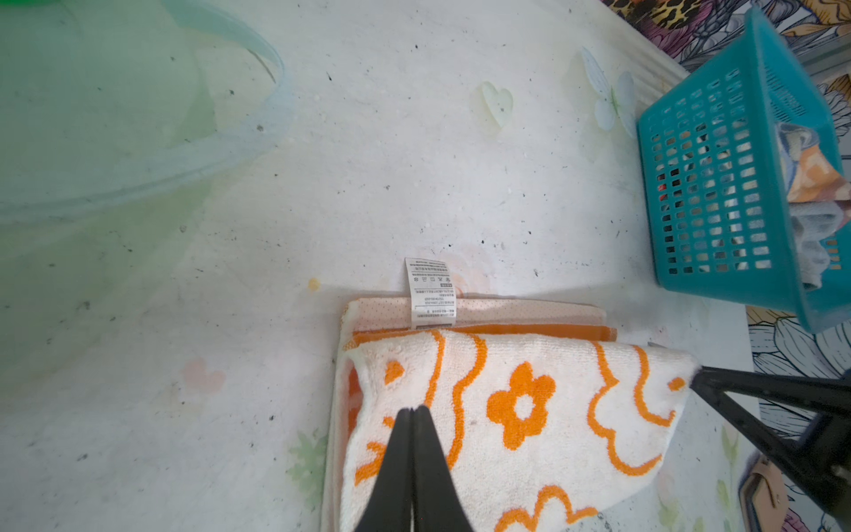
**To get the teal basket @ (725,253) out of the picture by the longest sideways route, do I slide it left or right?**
left

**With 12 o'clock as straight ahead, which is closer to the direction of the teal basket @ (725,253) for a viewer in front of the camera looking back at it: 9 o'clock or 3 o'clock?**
9 o'clock

